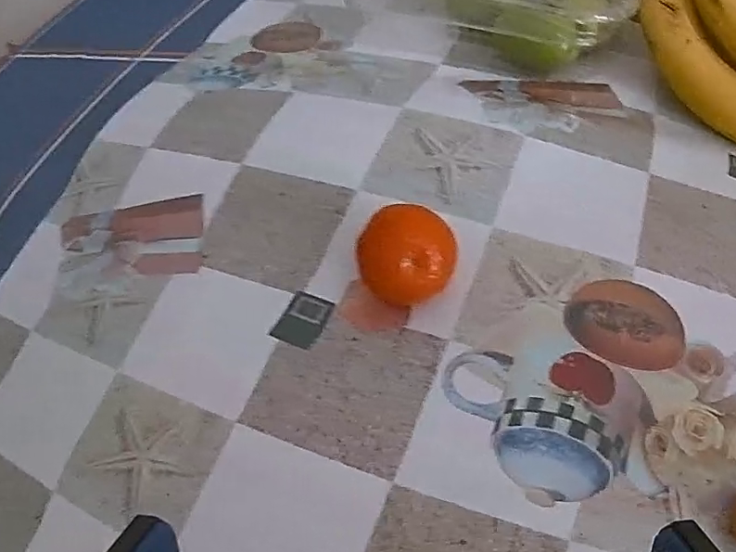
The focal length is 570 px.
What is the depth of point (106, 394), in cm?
22.7
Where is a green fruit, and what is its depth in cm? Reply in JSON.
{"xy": [536, 41], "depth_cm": 28.7}
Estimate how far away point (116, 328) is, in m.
0.243
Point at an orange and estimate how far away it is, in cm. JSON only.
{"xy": [407, 247], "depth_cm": 21.3}
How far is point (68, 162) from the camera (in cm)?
30.8
